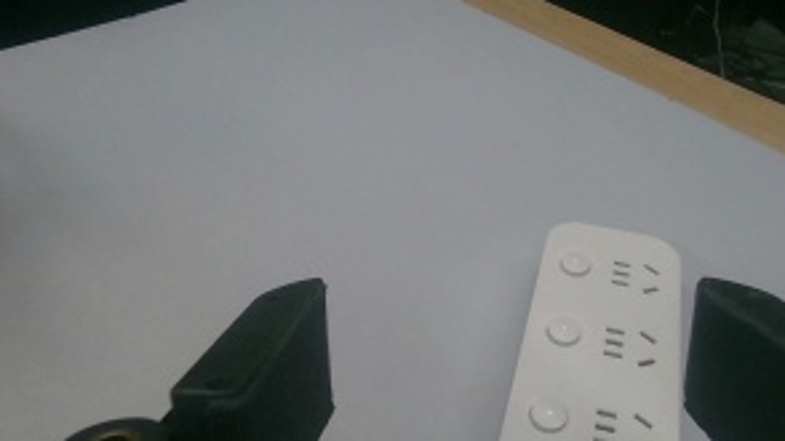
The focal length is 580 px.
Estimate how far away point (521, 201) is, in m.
0.351
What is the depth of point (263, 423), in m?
0.070
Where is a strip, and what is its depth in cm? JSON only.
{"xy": [591, 415], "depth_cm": 22.1}
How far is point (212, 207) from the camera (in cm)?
34.4
